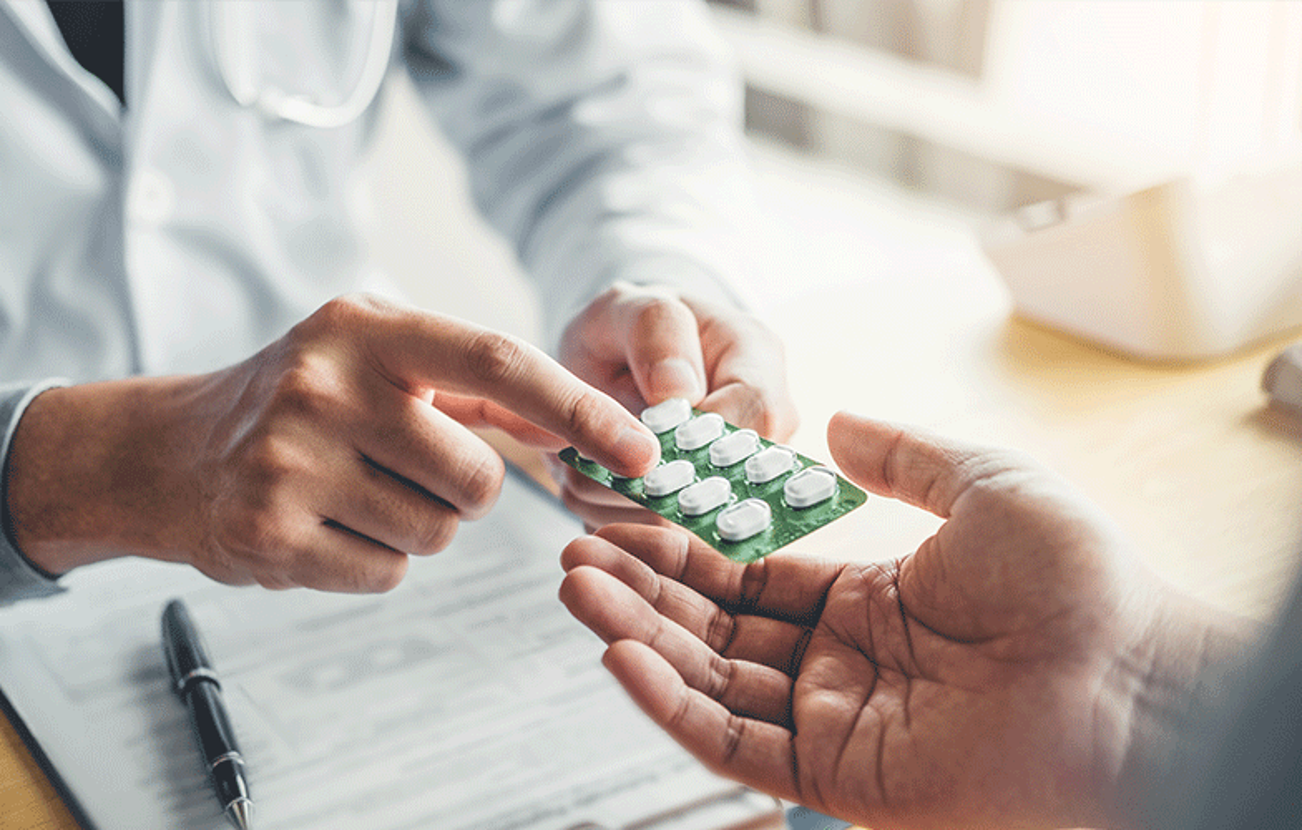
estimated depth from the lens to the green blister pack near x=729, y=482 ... 45.0 centimetres.
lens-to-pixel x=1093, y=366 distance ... 61.0 centimetres.
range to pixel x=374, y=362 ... 44.3 centimetres.
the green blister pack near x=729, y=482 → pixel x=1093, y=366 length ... 22.3 centimetres.
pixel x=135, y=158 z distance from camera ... 59.3 centimetres.
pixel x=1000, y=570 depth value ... 42.3 centimetres.
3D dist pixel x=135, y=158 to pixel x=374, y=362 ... 20.7 centimetres.
